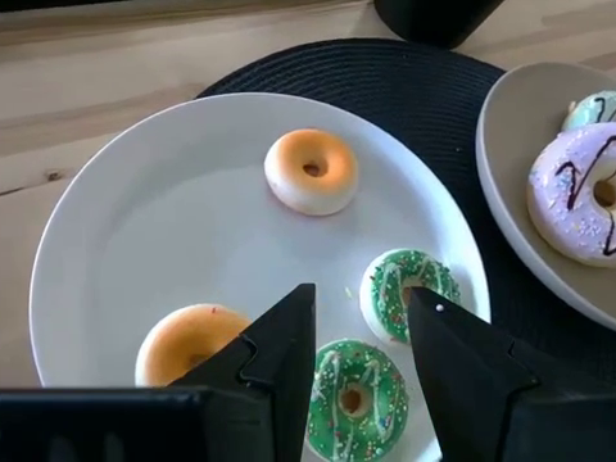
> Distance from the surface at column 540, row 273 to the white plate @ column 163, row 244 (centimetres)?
I'd say 18.9 cm.
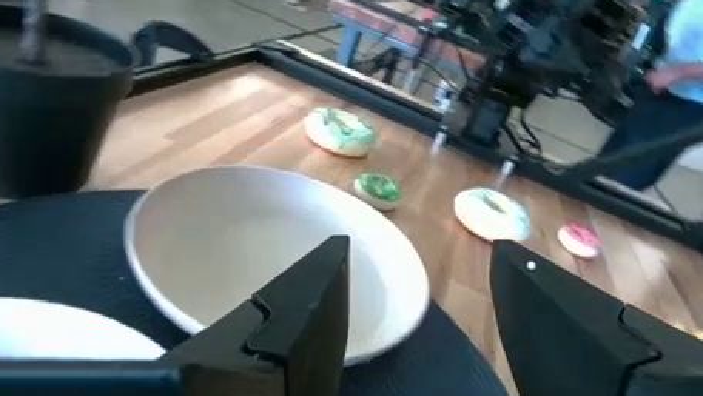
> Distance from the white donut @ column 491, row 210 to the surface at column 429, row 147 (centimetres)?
I'd say 21.0 cm.
